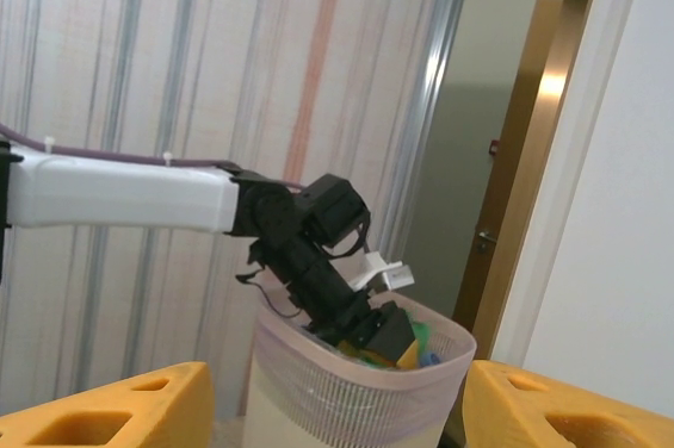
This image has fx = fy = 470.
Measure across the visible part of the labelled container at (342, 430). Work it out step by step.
Real span ≈ 25.2 cm
Opposite edges: (248, 397), (455, 397)
Span in pixels = 455 - 248 = 207 px
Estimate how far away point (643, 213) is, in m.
0.652
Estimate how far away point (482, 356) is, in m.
0.854
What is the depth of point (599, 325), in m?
0.690
